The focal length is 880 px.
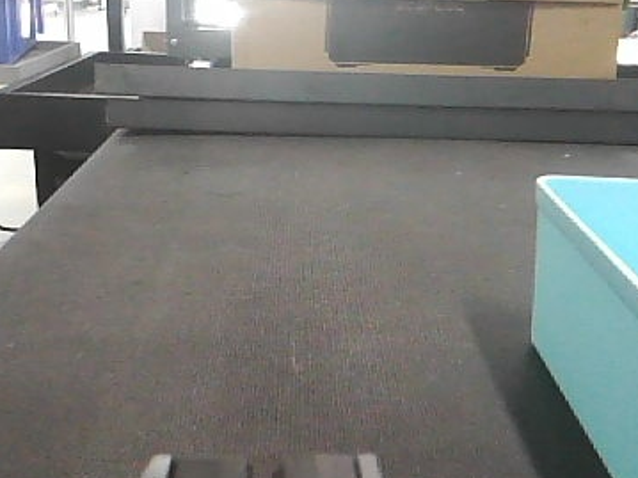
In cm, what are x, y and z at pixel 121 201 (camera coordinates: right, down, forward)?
(-18.5, -3.5, 81.2)

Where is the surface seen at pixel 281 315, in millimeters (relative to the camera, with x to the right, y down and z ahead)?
(-24, 50, 569)

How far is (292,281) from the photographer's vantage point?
0.626 metres

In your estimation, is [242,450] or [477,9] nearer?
[242,450]

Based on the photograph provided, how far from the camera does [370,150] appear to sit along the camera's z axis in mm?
1031

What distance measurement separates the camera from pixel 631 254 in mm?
533

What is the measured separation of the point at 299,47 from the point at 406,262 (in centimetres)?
52.6

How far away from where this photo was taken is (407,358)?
516 millimetres

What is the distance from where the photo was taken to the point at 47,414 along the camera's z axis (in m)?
0.432

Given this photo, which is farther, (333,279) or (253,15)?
(253,15)

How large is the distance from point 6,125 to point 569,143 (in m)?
0.821

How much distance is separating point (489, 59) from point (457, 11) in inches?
2.84

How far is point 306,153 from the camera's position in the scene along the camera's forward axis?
1.012m

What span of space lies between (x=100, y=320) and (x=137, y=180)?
36.0 cm

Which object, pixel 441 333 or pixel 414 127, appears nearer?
pixel 441 333

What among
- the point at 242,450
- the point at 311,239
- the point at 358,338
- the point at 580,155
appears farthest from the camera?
the point at 580,155

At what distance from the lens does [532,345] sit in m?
0.543

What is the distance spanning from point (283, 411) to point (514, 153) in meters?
0.662

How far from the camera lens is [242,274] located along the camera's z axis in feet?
2.079

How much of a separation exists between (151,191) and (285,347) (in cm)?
37.5

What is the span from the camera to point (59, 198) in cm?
81.6

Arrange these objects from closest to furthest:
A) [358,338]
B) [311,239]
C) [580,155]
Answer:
[358,338], [311,239], [580,155]

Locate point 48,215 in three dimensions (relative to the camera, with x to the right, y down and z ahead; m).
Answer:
(-0.240, -0.021, 0.764)
